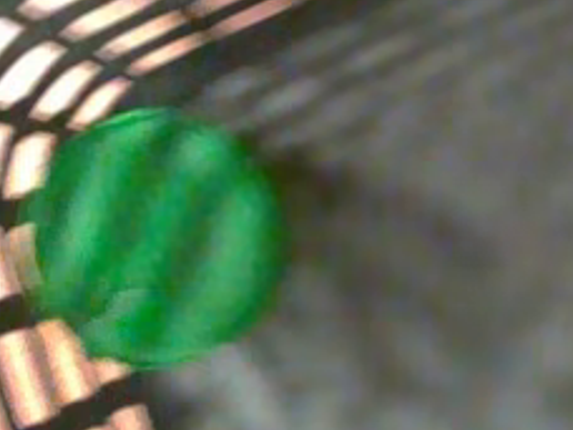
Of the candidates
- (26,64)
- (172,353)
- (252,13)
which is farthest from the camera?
(252,13)

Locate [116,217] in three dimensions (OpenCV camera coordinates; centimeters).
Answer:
(-4.3, 0.0, 20.9)

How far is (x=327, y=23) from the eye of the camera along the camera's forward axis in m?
0.282

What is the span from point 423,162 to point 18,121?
132 mm

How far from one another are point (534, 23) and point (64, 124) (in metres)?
0.161

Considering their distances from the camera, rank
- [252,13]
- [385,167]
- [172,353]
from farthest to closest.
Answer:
[385,167], [252,13], [172,353]

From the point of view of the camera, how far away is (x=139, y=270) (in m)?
0.208

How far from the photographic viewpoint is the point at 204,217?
20.6cm

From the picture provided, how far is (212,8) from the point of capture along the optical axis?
0.247 meters

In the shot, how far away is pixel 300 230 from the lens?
0.941 ft

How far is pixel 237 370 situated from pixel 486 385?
0.277 ft

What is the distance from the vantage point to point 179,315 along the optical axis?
0.679ft

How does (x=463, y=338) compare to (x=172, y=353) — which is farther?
(x=463, y=338)

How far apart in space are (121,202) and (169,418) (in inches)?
4.46

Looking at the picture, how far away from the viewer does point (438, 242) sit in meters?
0.278

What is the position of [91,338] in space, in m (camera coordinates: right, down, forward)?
(-0.049, 0.030, 0.209)

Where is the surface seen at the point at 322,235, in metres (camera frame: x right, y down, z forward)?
(0.013, 0.006, 0.285)

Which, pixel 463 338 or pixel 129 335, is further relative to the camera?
pixel 463 338

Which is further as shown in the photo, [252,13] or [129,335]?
[252,13]

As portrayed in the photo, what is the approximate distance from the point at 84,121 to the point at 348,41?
0.095 m

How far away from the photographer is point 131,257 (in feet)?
0.685

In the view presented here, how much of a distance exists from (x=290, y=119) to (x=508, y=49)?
79mm

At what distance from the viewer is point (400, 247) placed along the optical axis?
280 mm
